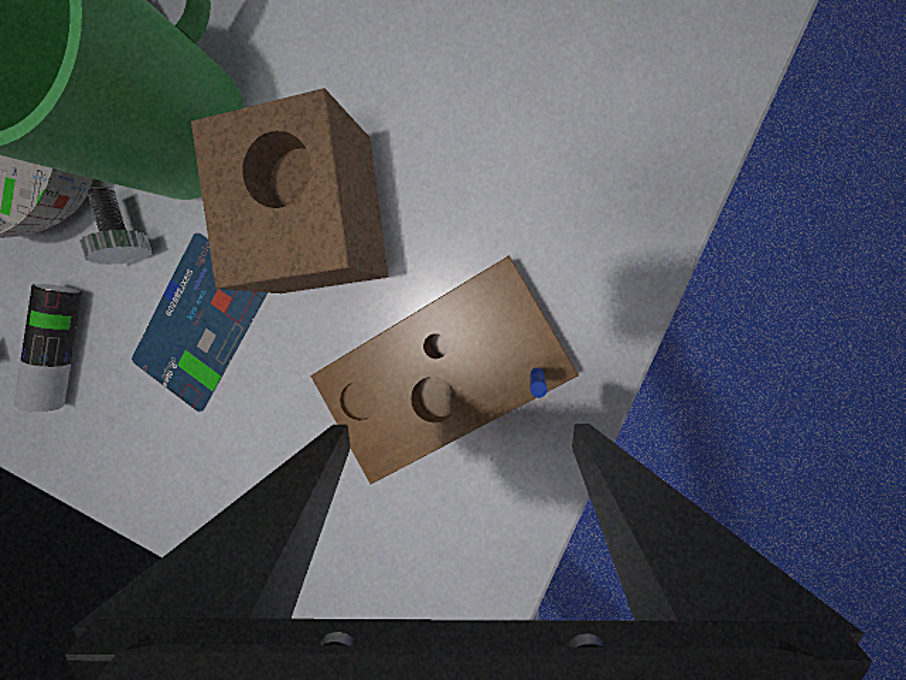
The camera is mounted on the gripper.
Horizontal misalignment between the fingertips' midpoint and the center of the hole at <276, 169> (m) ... 0.123m
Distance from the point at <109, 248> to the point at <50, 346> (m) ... 0.074m
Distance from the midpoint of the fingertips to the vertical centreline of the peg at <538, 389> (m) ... 0.025m
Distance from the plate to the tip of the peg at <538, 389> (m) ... 0.039m
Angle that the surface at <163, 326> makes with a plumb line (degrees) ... 90 degrees
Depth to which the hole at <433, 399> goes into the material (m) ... 0.012m
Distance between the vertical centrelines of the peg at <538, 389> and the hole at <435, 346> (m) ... 0.047m
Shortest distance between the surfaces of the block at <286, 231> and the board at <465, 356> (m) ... 0.024m
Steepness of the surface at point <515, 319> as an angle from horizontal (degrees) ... 0 degrees
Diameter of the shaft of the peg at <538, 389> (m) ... 0.006m
